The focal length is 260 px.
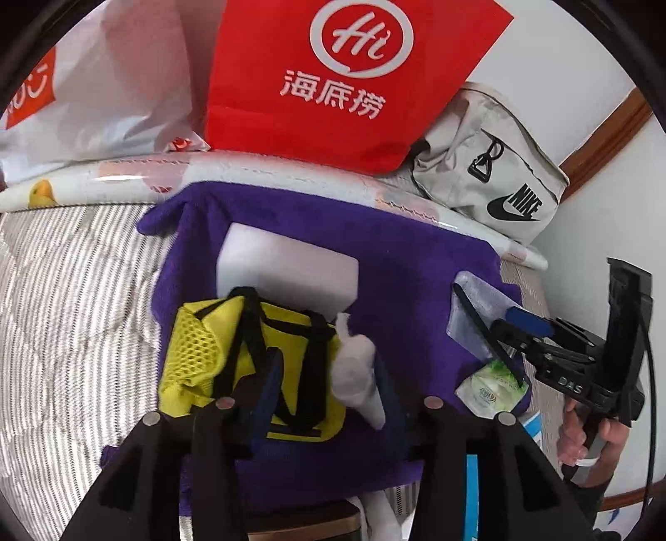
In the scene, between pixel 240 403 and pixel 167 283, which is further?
pixel 167 283

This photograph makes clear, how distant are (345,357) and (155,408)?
0.418ft

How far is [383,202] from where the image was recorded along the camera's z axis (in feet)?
0.730

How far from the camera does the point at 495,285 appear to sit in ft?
0.838

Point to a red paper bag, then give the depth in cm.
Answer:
(333,83), 17.0 cm

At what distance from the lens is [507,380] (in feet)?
0.616

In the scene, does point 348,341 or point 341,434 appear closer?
point 348,341

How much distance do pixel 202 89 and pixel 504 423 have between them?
1.041ft

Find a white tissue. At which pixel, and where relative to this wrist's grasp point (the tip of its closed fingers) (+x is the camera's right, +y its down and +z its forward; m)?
(354, 366), offset (0.012, 0.000, -0.020)

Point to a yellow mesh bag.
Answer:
[200,346]

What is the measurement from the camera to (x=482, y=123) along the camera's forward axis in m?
0.221

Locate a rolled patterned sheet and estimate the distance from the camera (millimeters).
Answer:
(125,179), 138 millimeters

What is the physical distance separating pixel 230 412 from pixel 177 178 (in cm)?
17.0

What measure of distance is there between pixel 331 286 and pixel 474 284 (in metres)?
0.202

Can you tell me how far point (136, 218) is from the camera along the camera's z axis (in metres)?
0.164

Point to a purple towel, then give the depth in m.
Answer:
(400, 258), 0.243 m

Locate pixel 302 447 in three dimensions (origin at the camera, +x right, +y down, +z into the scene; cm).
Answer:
(-1.6, 9.4, 13.0)

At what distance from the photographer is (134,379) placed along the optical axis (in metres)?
0.124

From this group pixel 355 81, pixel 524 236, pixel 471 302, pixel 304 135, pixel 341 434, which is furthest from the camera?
pixel 524 236

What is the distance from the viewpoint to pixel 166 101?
0.465 feet

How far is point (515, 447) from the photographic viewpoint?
5.0cm

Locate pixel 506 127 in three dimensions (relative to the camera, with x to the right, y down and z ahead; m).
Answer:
(0.223, -0.203, 0.214)

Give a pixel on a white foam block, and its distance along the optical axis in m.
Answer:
(287,266), 0.137 m
